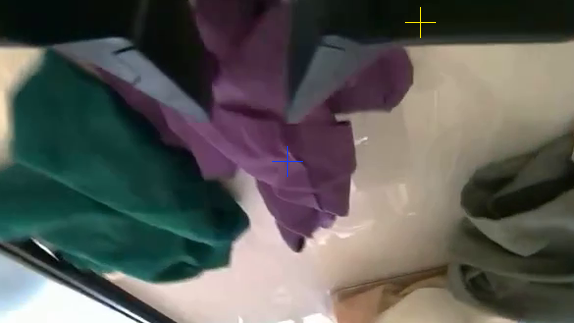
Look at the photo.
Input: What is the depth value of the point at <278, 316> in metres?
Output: 0.488
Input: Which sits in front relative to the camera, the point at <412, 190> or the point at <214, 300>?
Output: point at <412, 190>
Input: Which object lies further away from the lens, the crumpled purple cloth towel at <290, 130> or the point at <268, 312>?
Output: point at <268, 312>
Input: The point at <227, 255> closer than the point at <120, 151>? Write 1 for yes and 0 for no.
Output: 0
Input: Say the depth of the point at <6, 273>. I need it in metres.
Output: 0.338
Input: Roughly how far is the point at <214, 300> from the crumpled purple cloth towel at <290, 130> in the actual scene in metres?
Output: 0.347
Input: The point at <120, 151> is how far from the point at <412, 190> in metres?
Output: 0.261
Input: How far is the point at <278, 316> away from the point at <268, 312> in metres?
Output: 0.024
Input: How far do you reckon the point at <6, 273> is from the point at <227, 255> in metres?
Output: 0.257
